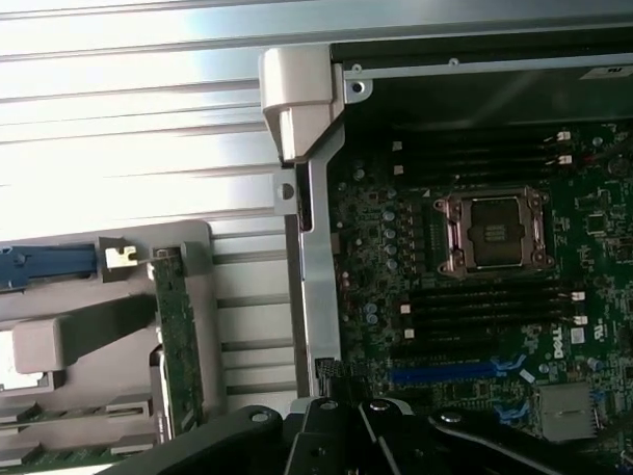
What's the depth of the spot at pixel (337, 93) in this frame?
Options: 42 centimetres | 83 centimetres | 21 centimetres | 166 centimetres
21 centimetres
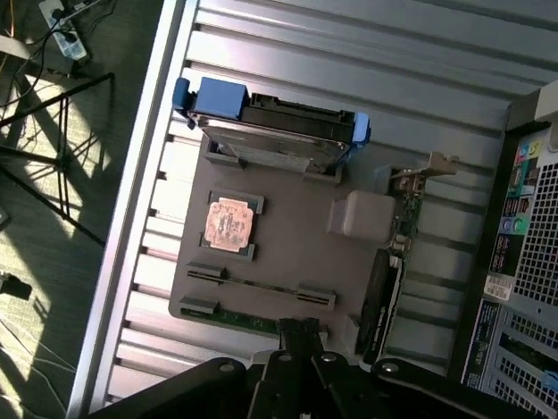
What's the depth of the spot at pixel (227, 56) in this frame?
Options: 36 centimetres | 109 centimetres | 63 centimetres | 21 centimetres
36 centimetres
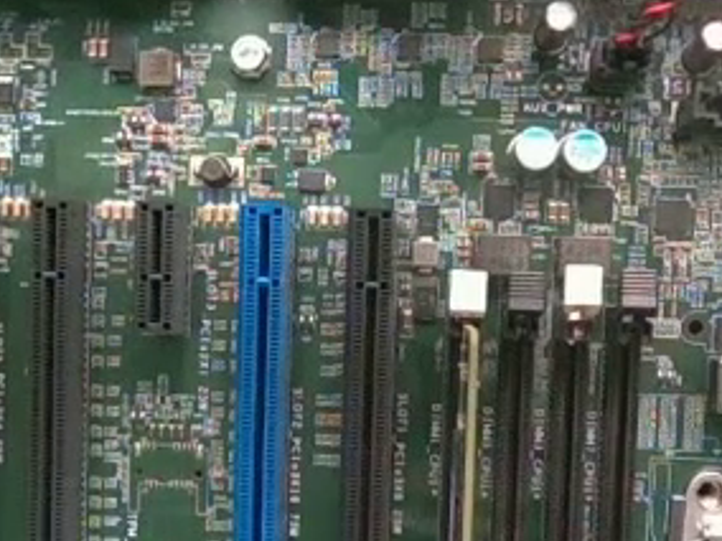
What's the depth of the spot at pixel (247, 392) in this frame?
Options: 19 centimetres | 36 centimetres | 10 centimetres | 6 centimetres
19 centimetres
